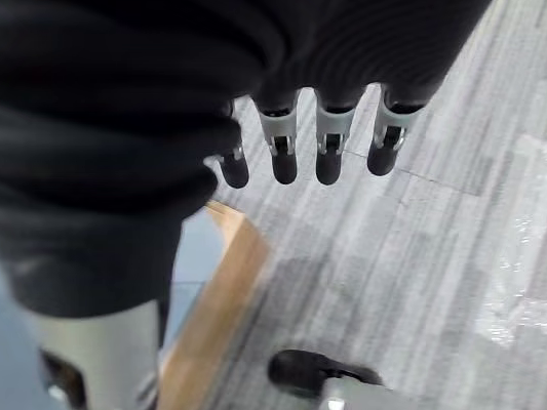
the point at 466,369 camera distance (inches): 19.2
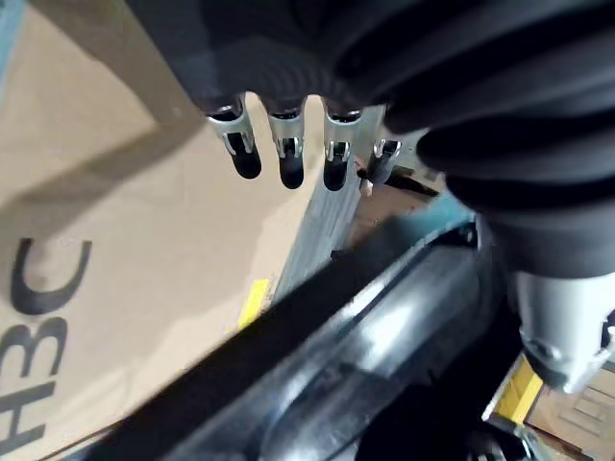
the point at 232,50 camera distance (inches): 2.8
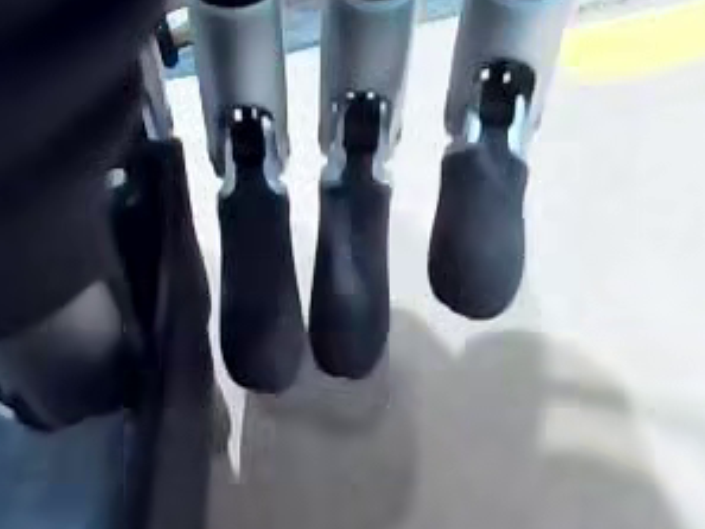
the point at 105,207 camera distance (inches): 3.0
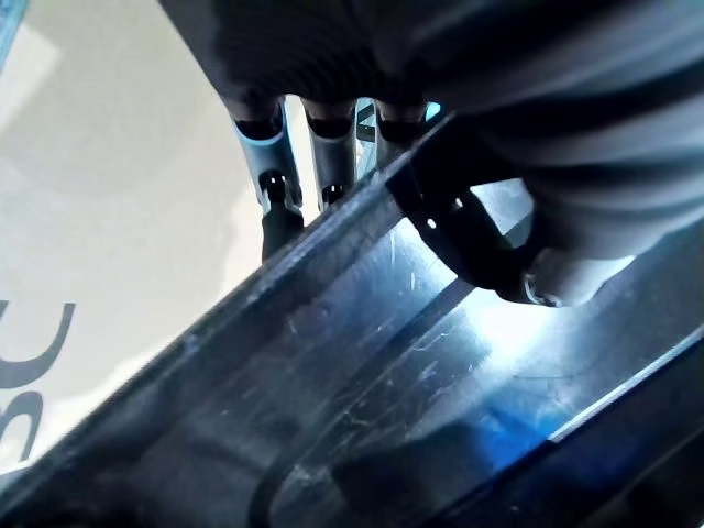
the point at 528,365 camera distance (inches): 5.2
